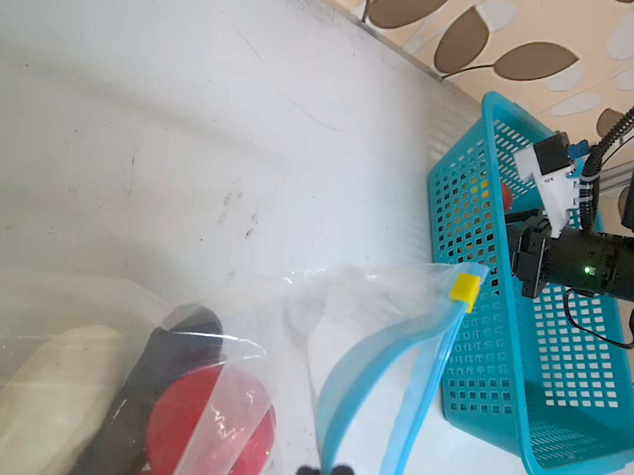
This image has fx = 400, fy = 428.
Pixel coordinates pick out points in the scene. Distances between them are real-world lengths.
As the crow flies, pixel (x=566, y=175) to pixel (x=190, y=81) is 13.8 in.
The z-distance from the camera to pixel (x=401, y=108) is 19.6 in.
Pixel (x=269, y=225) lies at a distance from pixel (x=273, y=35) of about 7.3 in.
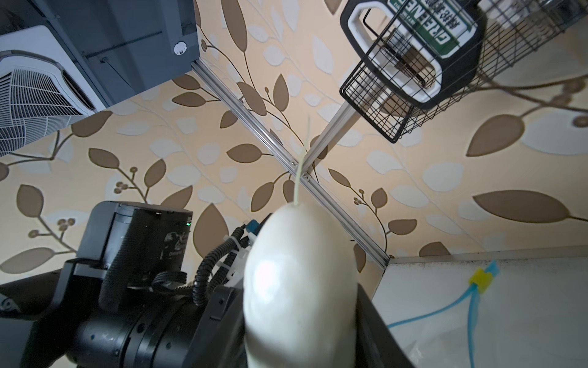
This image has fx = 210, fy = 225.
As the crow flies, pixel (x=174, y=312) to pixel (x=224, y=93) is 28.4 in.
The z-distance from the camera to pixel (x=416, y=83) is 8.3 in.
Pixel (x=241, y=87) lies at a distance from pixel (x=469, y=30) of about 25.3 in.
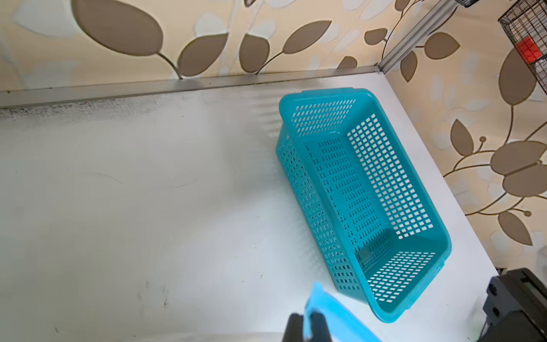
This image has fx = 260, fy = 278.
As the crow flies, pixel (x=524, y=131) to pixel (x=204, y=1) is 31.8 in.
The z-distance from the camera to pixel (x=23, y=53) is 13.4 in.
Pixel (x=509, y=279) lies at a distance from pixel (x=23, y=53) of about 20.5 in.
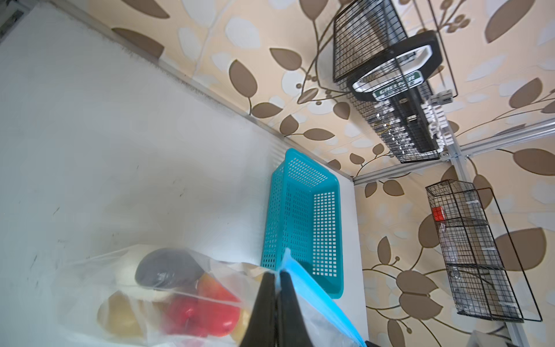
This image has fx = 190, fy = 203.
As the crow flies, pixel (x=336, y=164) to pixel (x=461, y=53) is 21.6 in.
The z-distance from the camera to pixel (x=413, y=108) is 14.3 in.
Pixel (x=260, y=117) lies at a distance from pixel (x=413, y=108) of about 17.3 in.
